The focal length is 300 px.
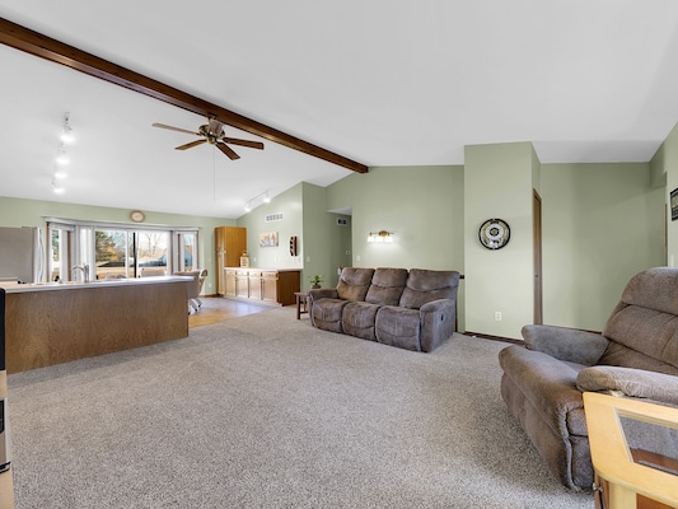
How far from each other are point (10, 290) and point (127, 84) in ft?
8.05

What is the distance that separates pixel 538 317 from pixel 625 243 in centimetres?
156

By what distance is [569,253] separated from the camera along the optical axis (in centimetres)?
418

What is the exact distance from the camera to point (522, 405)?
1785 mm

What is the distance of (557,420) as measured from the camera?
1.31 meters

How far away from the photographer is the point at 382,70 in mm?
2614

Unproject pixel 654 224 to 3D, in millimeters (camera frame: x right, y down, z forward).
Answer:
(4310, -410, 3694)

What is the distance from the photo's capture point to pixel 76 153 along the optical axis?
15.9ft

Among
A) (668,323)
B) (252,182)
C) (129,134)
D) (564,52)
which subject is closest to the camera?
(668,323)

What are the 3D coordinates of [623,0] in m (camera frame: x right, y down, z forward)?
(1.67, -1.49, 1.60)

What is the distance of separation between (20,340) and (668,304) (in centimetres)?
557

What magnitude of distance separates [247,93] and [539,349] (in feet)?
12.4

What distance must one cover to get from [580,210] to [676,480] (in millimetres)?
4469

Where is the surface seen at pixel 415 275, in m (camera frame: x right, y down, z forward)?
(1.16, 0.31, 4.34)

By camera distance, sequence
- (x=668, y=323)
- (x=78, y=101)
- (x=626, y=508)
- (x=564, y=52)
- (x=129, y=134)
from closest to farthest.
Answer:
1. (x=626, y=508)
2. (x=668, y=323)
3. (x=564, y=52)
4. (x=78, y=101)
5. (x=129, y=134)

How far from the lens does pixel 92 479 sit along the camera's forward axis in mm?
1706

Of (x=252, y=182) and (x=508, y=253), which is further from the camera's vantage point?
(x=252, y=182)

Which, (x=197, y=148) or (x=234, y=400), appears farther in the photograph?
(x=197, y=148)

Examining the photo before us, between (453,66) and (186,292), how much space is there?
14.3ft

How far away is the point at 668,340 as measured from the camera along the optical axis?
152 cm

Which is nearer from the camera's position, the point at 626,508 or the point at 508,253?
the point at 626,508

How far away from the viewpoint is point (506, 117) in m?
3.12

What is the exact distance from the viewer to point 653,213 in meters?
3.71
